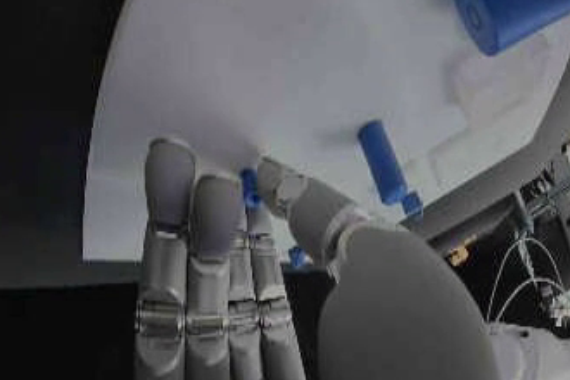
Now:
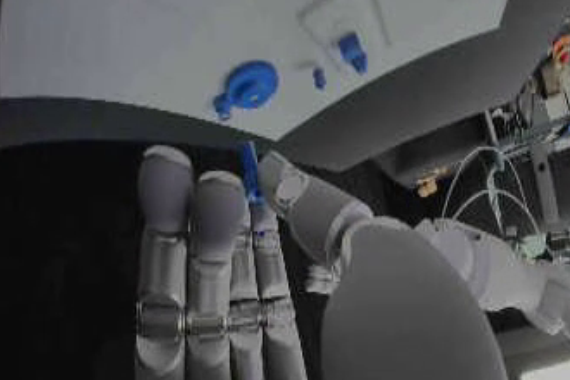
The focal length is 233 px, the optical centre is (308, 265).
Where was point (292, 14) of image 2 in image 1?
[367, 189]
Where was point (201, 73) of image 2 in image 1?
[280, 237]
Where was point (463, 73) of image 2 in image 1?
[498, 178]
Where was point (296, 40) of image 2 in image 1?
[365, 204]
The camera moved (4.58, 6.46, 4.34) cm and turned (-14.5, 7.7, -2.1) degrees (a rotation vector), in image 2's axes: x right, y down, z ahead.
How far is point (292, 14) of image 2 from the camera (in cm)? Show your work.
In image 1: (367, 189)
Lens distortion: too large to triangulate
Estimated depth ≈ 15.9 cm
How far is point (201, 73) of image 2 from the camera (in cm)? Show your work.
In image 1: (280, 237)
Lens distortion: too large to triangulate
Estimated depth ≈ 18.7 cm
